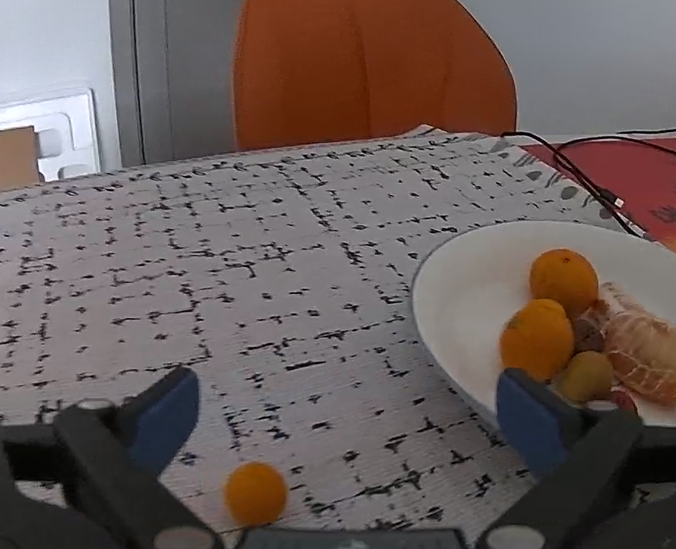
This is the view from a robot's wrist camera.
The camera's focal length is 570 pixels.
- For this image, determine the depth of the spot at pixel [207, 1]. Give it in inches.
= 58
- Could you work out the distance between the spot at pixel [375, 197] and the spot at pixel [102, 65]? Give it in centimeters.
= 136
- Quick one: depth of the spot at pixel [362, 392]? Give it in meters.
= 0.27
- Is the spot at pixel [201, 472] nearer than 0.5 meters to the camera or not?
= yes
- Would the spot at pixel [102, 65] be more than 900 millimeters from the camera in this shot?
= yes
